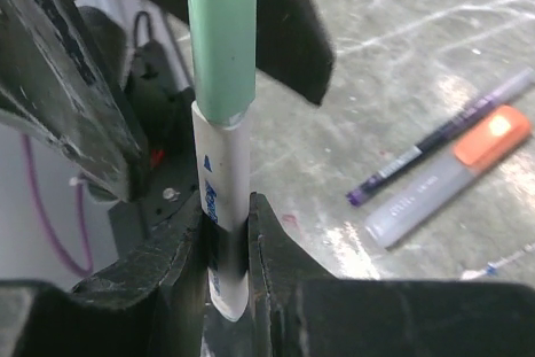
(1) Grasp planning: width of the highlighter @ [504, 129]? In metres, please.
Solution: The highlighter @ [504, 129] is roughly 0.022 m across.
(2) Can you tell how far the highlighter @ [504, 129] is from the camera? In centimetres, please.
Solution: The highlighter @ [504, 129] sits 26.8 cm from the camera.
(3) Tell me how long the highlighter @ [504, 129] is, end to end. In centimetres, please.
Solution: Tip to tip, the highlighter @ [504, 129] measures about 11.6 cm.
